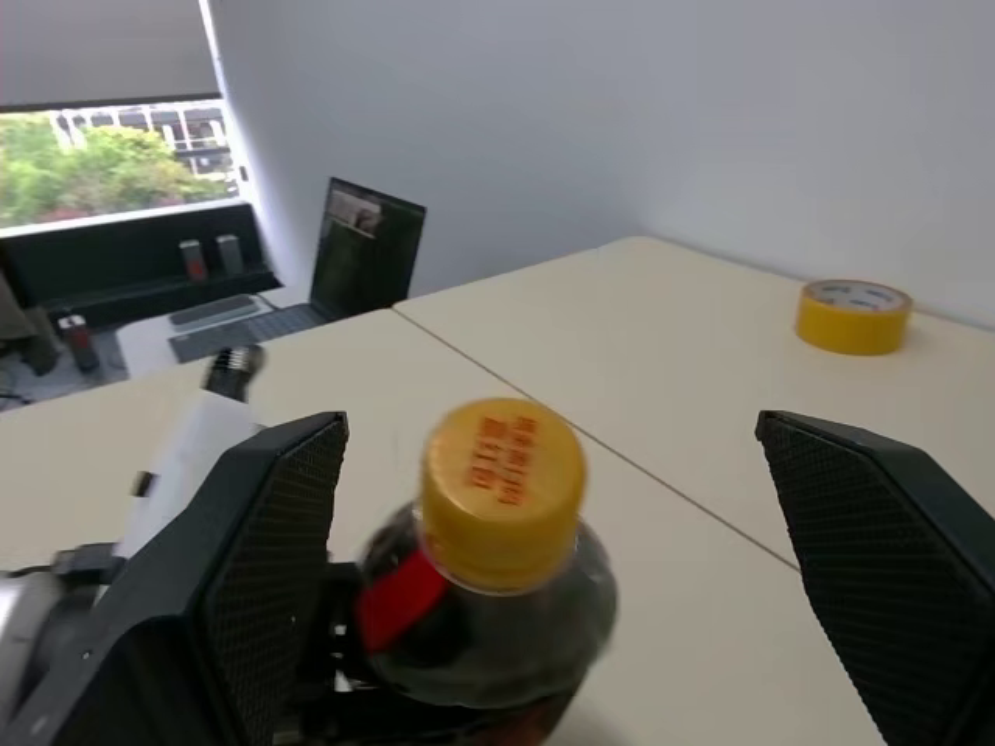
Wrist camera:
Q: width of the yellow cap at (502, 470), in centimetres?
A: I'd say 2.5 centimetres.
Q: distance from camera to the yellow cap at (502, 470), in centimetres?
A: 9.5 centimetres from the camera.
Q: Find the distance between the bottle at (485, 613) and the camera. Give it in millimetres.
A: Roughly 109 millimetres.
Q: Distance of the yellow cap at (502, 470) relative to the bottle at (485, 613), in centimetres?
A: It comes to 3.1 centimetres.
